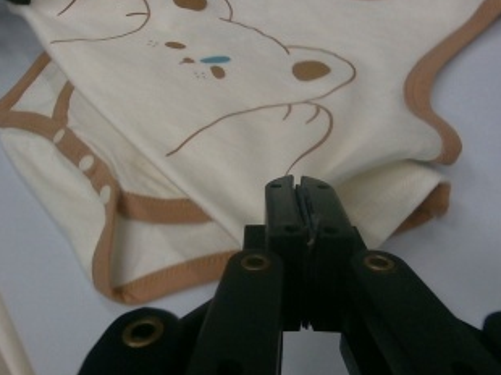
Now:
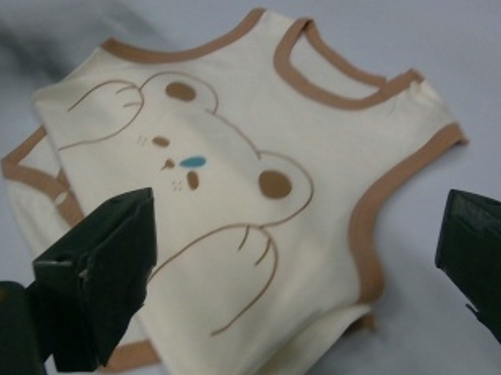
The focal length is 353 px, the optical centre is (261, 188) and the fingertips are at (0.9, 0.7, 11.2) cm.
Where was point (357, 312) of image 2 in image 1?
[434, 178]
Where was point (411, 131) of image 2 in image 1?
[453, 8]
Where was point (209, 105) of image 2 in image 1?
[223, 13]
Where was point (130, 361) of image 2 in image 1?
[156, 290]
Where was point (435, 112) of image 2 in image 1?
out of view
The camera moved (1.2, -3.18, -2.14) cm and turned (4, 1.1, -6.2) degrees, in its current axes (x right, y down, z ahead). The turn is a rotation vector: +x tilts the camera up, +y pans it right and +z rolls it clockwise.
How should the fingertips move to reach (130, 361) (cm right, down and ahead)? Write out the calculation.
Match in image 1: (156, 290)
Lens distortion: small
Corrected for the turn = (156, 290) rotated by (-4, -1.1, 6.2) degrees = (134, 305)
Parallax in y = 305 - 361 = -56 px
Pixels from centre = 305 - 188 = 117 px
Depth = (focal length * move down - pixels from centre * move ahead) / parallax = (353 * (-3.18) - 117 * (-2.14)) / (-56) = (-1122.54 - (-250.38)) / (-56) = -872.16 / (-56) = 15.6 cm
Right of the camera = (x - centre x) * depth / focal length = (130 - 261) * 15.6 / 353 = -5.8 cm
Down from the camera = (y - centre y) * depth / focal length = (361 - 188) * 15.6 / 353 = 7.6 cm
Offset = (right, down, depth) - fingertips = (-5.8, 7.6, 15.6) - (0.9, 0.7, 11.2) = (-6.7, 6.9, 4.4) cm
Between the fingers? no
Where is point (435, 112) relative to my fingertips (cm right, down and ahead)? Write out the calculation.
Match in image 1: out of view, so can't triangulate
Estimated depth ~ 23.9 cm
Right of the camera = (x - centre x) * depth / focal length = (435 - 261) * 23.9 / 353 = 11.8 cm
Down from the camera = (y - centre y) * depth / focal length = (112 - 188) * 23.9 / 353 = -5.1 cm
Offset = (right, down, depth) - fingertips = (11.8, -5.1, 23.9) - (0.9, 0.7, 11.2) = (10.9, -5.8, 12.7) cm
Between the fingers? no
